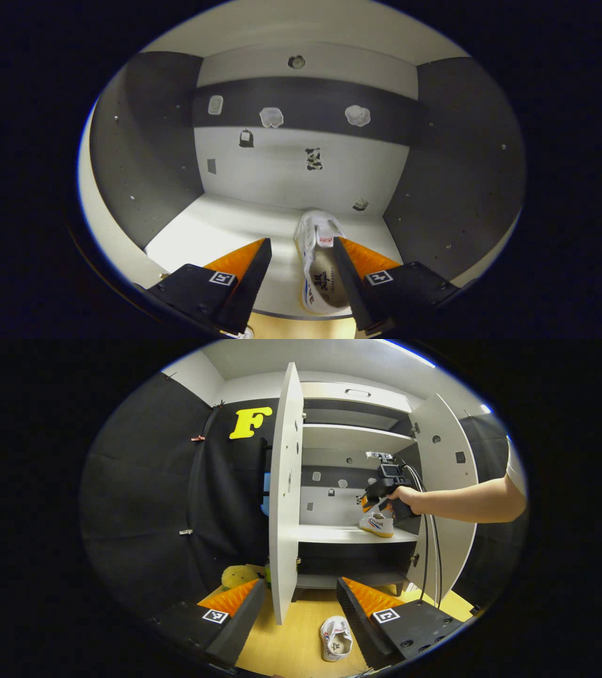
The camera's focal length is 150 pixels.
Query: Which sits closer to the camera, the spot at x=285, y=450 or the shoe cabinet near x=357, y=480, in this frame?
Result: spot at x=285, y=450
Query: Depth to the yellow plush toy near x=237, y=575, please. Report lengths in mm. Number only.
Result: 525
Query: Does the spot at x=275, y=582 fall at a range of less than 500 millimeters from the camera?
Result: Yes
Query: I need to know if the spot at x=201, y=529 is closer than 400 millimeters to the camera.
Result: No
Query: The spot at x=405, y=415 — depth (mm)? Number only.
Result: 423
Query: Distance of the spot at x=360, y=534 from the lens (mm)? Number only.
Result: 536
